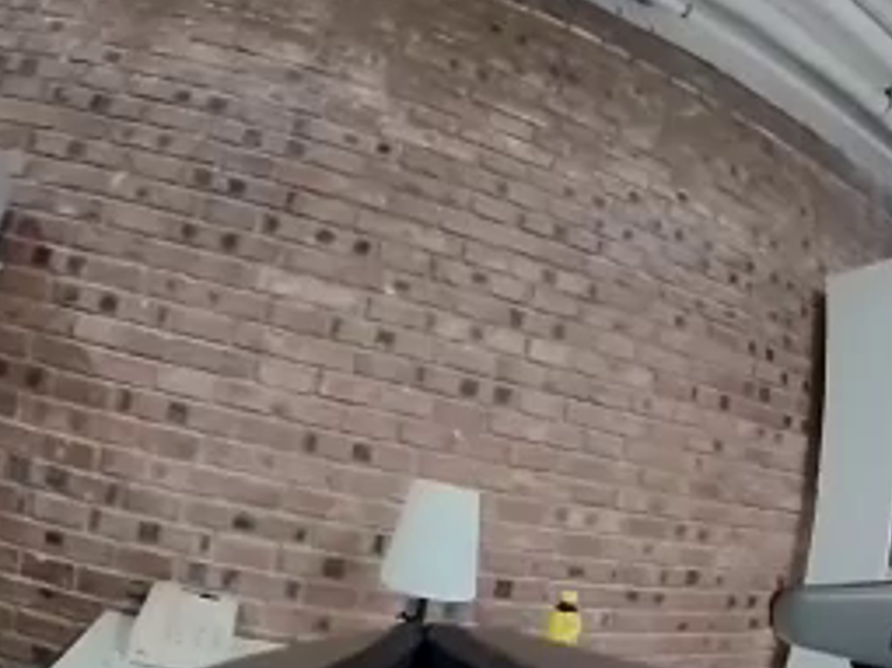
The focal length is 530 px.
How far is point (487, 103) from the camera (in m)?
1.229
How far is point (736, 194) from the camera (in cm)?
149.0
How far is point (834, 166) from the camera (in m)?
1.744
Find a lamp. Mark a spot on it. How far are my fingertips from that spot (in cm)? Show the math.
Where the fingertips would meet: pixel (467, 620), depth ~ 11.0 cm
Lamp: pixel (432, 533), depth ~ 81.0 cm
Forward = object depth - fingertip depth = 81.0 - 11.0 = 70.0 cm
Right of the fingertips ~ -0.7 cm
Down from the fingertips ~ 19.2 cm
Distance = sqrt(forward**2 + right**2 + down**2) = sqrt(70.0**2 + (-0.7)**2 + 19.2**2) = 72.6 cm
